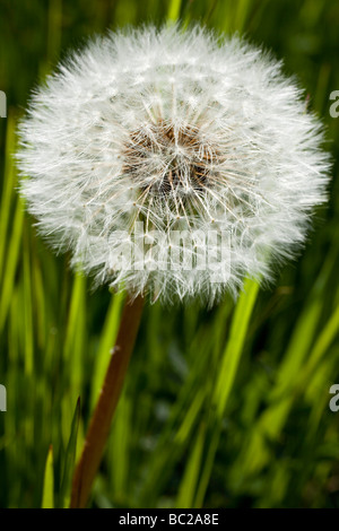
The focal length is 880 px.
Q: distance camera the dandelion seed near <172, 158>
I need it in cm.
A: 12.5
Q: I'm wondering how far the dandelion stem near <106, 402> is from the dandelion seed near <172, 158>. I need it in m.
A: 0.036
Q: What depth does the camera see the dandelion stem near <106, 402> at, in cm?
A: 12.5
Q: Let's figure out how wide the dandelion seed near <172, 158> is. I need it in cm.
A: 4.5
